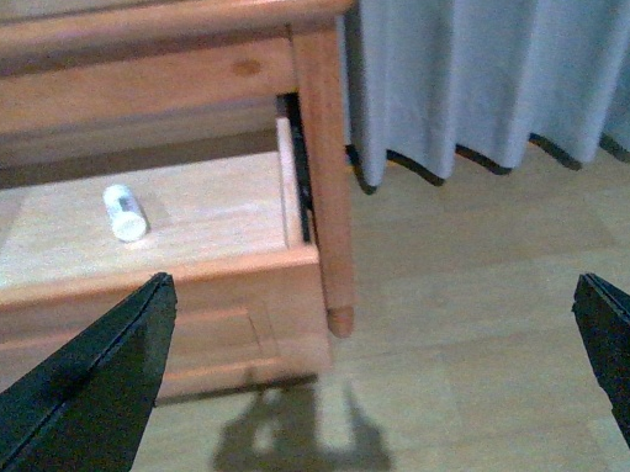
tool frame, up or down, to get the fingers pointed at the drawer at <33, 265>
down
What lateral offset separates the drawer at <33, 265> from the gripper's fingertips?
276 mm to the left
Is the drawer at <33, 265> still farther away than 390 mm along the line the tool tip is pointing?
no
